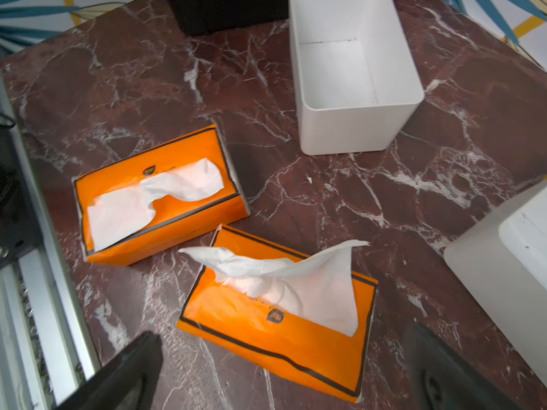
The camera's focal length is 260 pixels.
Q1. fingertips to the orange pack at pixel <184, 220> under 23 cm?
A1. Yes

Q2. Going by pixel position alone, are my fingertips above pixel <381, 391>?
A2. Yes

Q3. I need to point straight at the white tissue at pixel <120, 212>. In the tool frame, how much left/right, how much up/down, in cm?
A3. left 15.3 / down 3.8

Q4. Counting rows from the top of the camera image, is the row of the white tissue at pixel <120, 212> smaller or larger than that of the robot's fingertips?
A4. Smaller

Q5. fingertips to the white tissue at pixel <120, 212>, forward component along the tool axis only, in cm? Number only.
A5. 14.6

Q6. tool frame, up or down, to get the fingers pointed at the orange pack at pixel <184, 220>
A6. down

